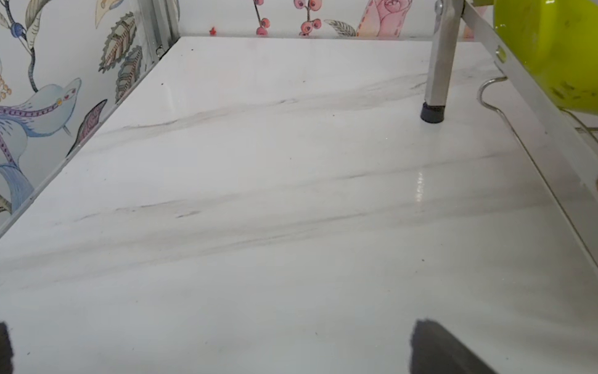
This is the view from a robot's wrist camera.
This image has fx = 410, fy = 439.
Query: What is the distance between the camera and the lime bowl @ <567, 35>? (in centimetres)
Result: 21.1 cm
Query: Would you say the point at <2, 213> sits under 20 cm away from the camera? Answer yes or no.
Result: No
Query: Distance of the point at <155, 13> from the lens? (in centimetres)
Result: 49.1 cm
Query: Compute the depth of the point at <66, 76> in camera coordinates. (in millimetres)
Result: 380 mm
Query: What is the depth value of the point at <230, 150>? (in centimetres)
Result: 32.5 cm
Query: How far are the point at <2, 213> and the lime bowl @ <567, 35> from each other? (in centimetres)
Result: 41.2 cm
